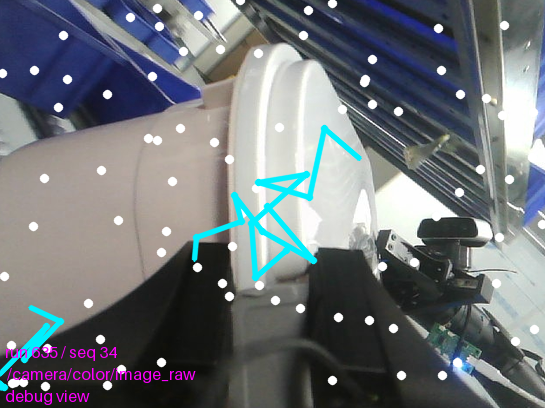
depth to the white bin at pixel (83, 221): 15.9 cm
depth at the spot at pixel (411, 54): 78.0 cm
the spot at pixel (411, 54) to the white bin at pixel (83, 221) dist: 75.3 cm
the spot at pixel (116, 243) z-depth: 15.0 cm
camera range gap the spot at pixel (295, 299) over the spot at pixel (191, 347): 2.1 cm
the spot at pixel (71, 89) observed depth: 76.2 cm
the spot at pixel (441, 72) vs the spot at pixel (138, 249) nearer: The spot at pixel (138, 249)
